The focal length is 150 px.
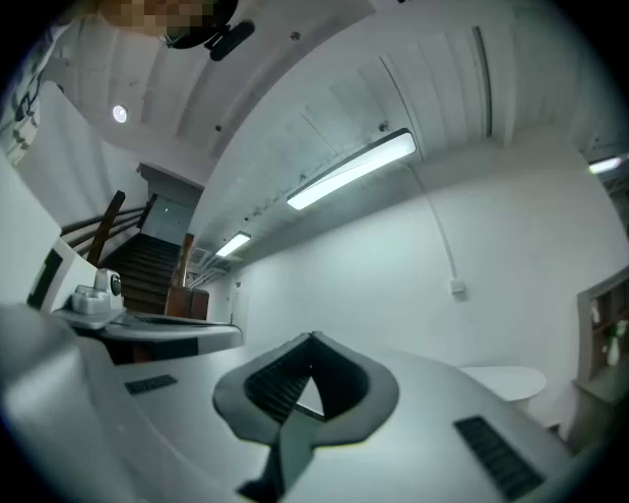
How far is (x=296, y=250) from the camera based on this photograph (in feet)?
7.004

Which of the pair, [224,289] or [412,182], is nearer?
[412,182]

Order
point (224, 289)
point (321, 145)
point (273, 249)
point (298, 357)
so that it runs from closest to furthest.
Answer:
1. point (298, 357)
2. point (321, 145)
3. point (273, 249)
4. point (224, 289)

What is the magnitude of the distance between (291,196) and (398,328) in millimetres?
1461

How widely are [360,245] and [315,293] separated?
71.8cm

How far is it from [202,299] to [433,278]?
1.433 meters

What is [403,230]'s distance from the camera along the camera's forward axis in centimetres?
124.7

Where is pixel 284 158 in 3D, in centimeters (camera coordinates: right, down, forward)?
(-29.6, -91.4, 135.3)

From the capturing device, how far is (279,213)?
2174 millimetres

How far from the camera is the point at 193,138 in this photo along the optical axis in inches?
111.63

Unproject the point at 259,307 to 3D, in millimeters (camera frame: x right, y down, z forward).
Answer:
(-901, 918, 2351)

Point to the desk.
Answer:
[507,382]

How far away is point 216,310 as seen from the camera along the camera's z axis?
3764mm

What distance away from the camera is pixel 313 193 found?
1.308 meters

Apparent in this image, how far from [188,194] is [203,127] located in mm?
2652

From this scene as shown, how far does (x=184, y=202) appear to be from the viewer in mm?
4493

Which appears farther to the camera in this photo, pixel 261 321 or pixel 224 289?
pixel 224 289

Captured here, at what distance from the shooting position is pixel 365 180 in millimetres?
1612
